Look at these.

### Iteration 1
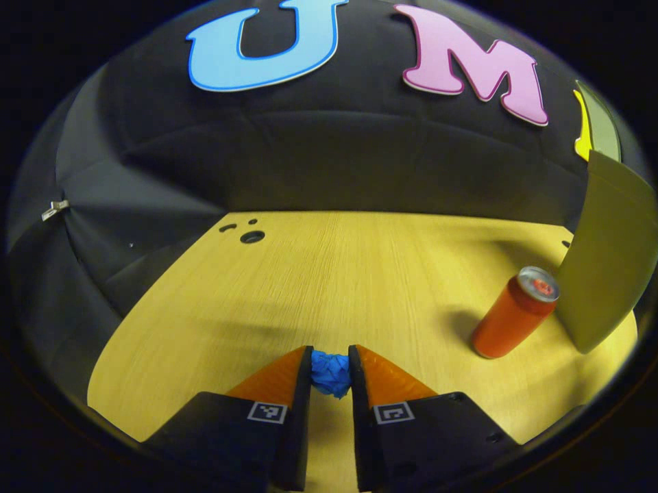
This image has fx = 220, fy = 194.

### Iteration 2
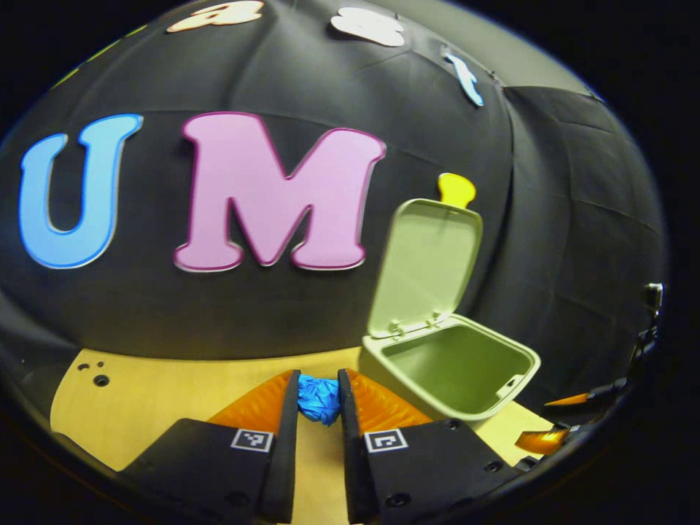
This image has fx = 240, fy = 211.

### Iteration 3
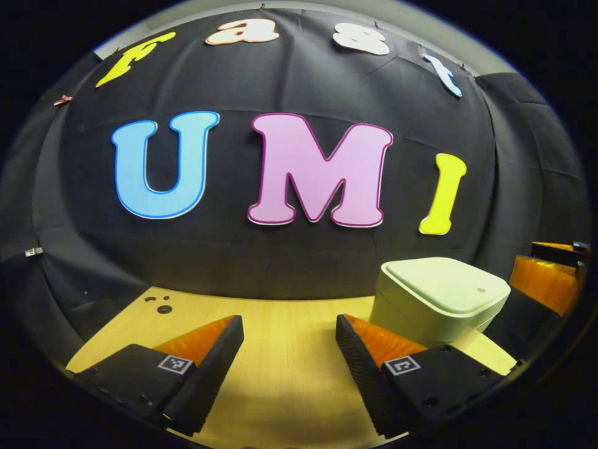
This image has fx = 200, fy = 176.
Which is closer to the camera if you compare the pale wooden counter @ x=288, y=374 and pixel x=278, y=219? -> Should be the pale wooden counter @ x=288, y=374.
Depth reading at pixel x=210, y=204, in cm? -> 47.0 cm or so.
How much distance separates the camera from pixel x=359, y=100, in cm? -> Looks like 42.5 cm.
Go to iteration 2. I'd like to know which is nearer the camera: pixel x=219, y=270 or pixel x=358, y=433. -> The nearer one is pixel x=358, y=433.
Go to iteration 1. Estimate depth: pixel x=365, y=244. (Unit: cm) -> The camera is 40.9 cm from pixel x=365, y=244.
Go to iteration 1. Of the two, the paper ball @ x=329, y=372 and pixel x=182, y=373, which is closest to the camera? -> Looks like the paper ball @ x=329, y=372.
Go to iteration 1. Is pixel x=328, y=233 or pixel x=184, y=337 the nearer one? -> Should be pixel x=184, y=337.
